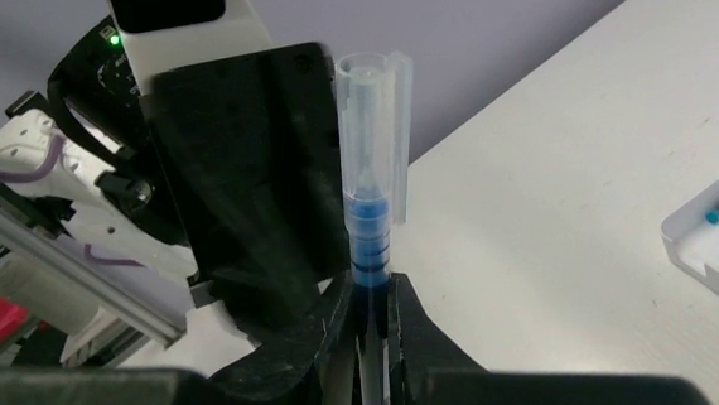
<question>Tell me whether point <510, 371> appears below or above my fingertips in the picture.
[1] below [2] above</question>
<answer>[1]</answer>
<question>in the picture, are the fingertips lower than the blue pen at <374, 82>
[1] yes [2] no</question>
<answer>[1]</answer>
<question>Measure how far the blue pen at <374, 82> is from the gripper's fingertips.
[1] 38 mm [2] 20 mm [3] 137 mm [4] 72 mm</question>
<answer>[4]</answer>
